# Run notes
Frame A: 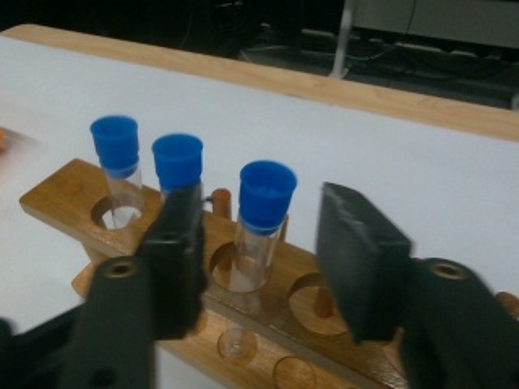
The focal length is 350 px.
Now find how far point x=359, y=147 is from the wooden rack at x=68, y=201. about 0.248 metres
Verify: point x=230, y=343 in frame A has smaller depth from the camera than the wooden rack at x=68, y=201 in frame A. no
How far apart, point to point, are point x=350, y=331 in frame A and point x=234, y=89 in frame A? about 0.349 metres
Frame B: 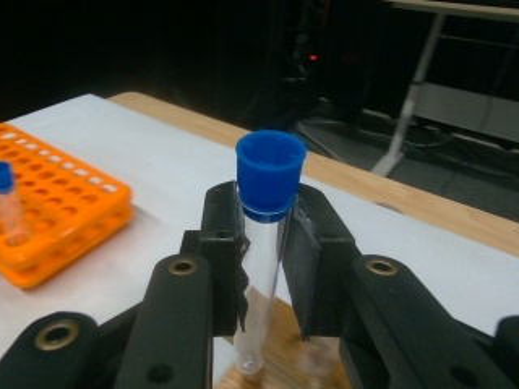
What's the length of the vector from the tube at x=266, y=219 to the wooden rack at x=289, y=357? about 0.114 metres
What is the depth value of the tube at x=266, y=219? about 0.082 metres
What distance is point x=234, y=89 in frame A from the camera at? about 0.393 metres
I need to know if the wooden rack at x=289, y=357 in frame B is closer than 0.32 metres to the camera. yes
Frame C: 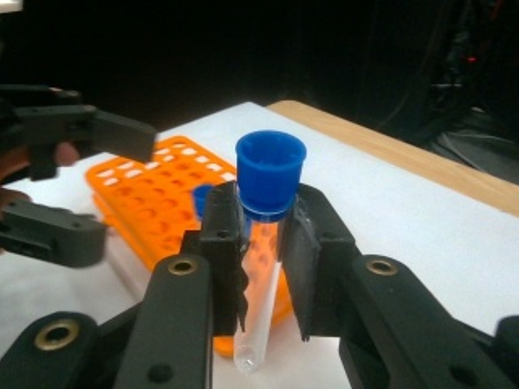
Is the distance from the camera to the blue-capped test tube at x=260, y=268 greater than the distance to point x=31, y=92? no
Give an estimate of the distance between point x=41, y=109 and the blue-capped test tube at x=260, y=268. about 0.175 metres
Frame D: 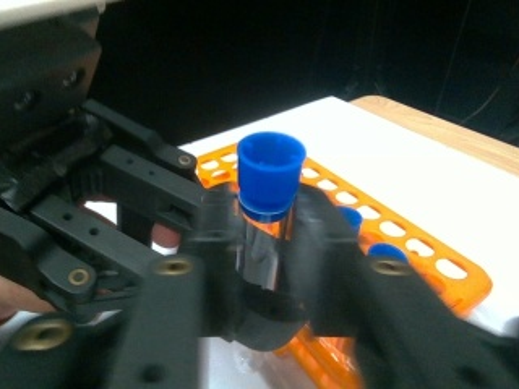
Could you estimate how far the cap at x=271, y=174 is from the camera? about 0.075 metres
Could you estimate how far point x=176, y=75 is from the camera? about 1.015 metres
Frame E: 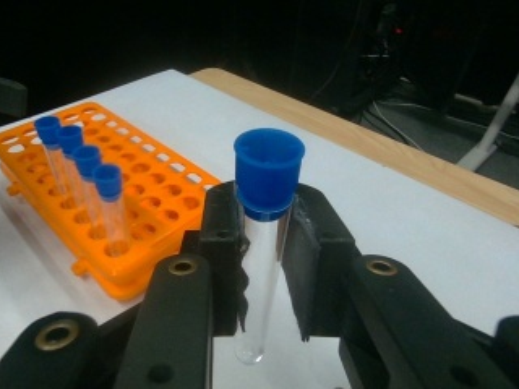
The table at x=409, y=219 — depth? about 0.353 metres
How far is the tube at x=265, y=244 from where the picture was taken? about 0.081 metres
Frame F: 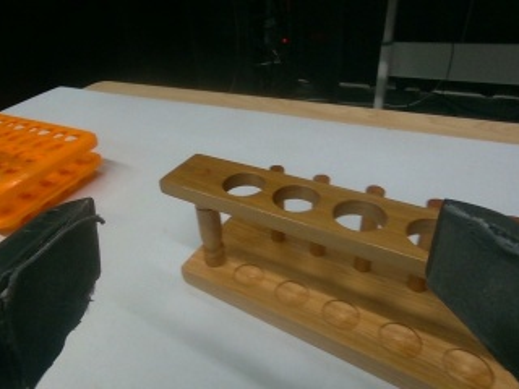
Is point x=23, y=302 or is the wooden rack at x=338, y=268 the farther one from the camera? the wooden rack at x=338, y=268
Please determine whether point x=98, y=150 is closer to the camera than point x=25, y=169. no
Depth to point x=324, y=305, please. about 0.204 metres
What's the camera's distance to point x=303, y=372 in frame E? about 0.235 metres
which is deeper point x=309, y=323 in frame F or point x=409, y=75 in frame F point x=409, y=75 in frame F
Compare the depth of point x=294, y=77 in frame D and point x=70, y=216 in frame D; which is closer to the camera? point x=70, y=216 in frame D
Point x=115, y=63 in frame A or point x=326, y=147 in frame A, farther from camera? point x=115, y=63 in frame A
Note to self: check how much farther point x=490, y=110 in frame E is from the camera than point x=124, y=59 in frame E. about 0.731 metres
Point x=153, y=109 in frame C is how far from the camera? about 1.159 metres
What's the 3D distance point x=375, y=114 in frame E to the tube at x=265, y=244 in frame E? about 1.906 metres
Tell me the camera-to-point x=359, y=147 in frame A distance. about 0.322 metres
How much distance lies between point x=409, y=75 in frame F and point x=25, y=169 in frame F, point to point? about 1.686 metres
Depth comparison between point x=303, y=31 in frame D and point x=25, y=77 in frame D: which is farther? point x=303, y=31 in frame D
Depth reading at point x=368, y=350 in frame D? about 0.069 metres
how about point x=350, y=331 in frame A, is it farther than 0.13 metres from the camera no
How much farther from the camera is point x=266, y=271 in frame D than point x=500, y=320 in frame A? 0.036 metres
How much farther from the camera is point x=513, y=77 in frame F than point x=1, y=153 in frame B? 1.117 metres
